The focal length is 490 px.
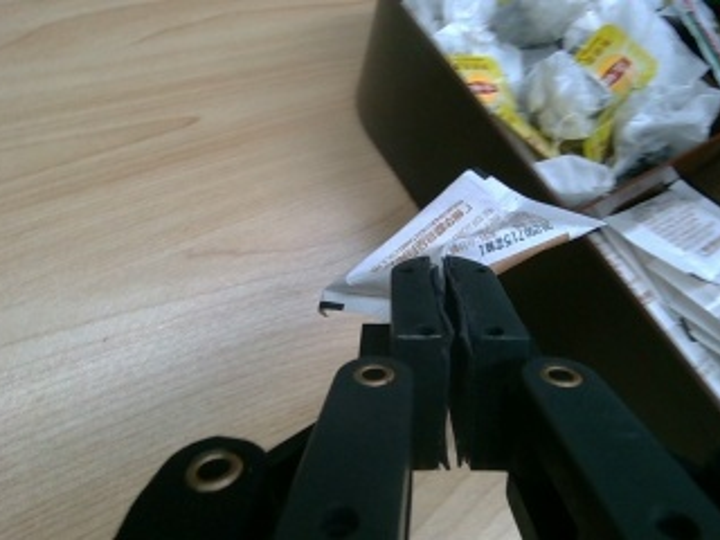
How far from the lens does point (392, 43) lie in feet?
0.574

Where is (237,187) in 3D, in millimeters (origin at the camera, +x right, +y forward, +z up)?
(-46, 190, 31)

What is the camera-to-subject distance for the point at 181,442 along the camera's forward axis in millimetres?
148

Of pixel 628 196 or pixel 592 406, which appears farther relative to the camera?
pixel 628 196

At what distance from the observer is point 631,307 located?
0.128m

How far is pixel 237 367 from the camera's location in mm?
161

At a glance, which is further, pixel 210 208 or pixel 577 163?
pixel 210 208

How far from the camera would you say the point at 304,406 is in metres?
0.159

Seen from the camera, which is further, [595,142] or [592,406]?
[595,142]

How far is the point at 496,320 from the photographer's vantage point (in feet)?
0.261

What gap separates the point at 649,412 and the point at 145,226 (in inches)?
6.86

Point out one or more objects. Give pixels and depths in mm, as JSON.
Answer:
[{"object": "sachet", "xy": [464, 226], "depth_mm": 113}, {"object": "box wall", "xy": [419, 115], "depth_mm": 177}]

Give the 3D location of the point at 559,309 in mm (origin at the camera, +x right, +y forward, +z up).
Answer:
(64, 153, -13)

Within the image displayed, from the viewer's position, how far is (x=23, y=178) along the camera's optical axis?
6.87 inches

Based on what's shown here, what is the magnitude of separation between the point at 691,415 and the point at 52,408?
0.179m

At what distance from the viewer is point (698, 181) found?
0.221 meters

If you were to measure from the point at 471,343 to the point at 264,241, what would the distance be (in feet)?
0.394

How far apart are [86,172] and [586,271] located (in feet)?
0.564
